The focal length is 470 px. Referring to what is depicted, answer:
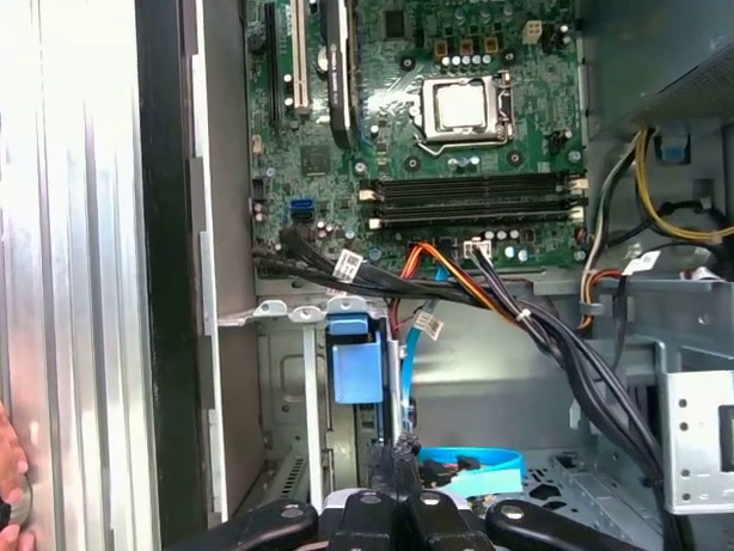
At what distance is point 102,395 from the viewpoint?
373 mm

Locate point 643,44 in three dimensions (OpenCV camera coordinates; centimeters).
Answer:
(16.3, -13.6, 27.8)

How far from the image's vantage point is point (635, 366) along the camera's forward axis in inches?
13.63

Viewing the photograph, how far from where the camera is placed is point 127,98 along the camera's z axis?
0.375 m

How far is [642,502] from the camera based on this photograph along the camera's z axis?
28.6 cm

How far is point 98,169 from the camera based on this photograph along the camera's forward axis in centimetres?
37.4

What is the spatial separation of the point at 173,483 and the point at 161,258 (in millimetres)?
93

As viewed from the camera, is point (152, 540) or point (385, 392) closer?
point (385, 392)

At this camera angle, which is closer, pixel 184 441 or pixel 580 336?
pixel 184 441

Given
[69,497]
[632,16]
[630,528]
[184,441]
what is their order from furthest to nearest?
[69,497], [632,16], [630,528], [184,441]

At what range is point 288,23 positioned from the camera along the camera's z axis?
1.151ft

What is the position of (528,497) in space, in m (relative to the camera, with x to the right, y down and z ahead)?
(0.106, 0.145, 0.306)

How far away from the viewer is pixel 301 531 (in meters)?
0.101

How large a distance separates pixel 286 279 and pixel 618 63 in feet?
0.888

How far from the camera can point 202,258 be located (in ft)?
0.655

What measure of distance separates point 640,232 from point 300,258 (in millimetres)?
251

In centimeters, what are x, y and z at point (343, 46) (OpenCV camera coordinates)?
(-1.4, -13.8, 28.3)

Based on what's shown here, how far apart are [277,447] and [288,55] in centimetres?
29.5

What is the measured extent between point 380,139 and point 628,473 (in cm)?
28.4

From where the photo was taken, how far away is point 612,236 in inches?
13.84

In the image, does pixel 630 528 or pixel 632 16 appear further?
pixel 632 16

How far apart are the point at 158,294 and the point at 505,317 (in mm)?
200

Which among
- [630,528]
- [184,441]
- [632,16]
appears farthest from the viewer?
[632,16]
